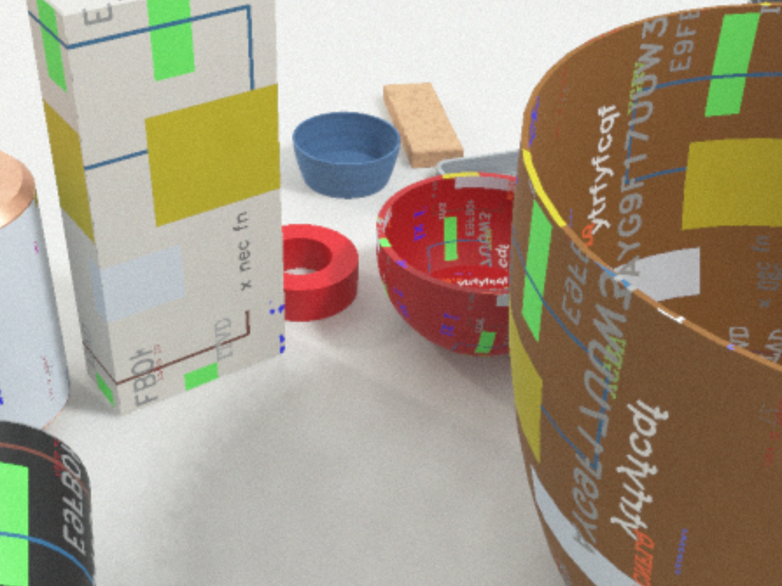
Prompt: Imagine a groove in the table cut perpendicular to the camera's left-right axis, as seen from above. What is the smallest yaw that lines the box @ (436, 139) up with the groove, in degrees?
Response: 13°

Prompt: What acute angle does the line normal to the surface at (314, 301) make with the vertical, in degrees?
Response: 90°

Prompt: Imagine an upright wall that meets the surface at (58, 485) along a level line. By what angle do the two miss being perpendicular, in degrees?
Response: 51°

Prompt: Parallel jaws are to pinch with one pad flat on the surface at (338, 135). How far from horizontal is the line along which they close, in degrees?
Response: 14°

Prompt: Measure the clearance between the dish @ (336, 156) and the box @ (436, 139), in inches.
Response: 0.4 inches

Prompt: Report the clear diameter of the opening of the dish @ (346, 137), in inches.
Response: 2.3 inches

